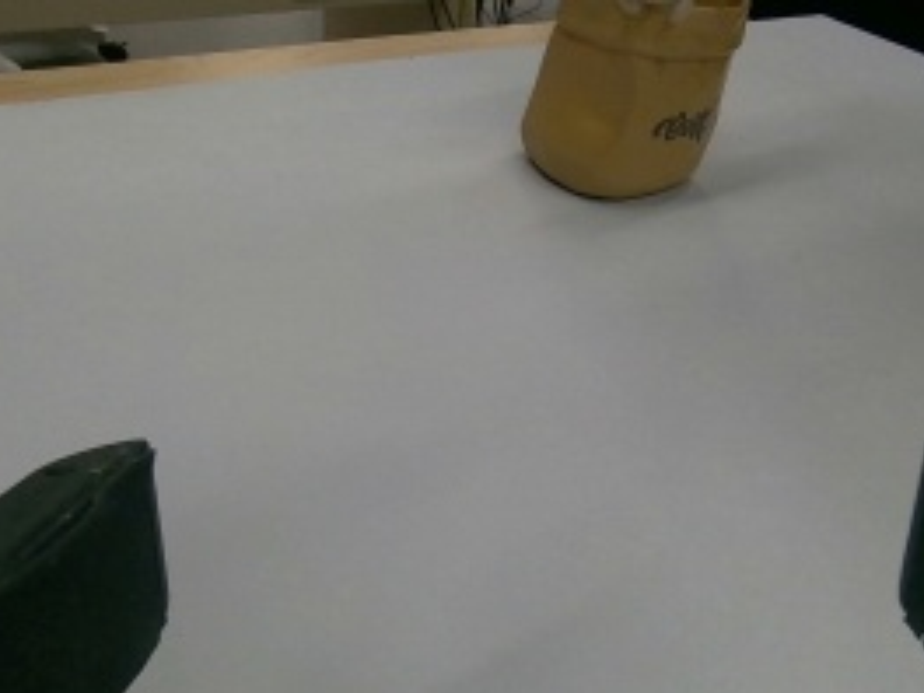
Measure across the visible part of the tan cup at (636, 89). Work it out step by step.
Real size ≈ 7.5 cm
Edge pixels: (545, 60), (715, 114)
Size in pixels = √((715 - 545)² + (114 - 60)²) = 178 px
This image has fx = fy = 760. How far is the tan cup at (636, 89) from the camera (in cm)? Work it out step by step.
Depth = focal length × real size / size in pixels = 760 × 7.5 / 178 = 32.0 cm
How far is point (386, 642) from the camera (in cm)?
16.3
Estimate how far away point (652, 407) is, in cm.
23.1
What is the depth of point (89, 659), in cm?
7.4
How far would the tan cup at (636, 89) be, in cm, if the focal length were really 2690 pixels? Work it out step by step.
Depth = focal length × real size / size in pixels = 2690 × 7.5 / 178 = 113.3 cm
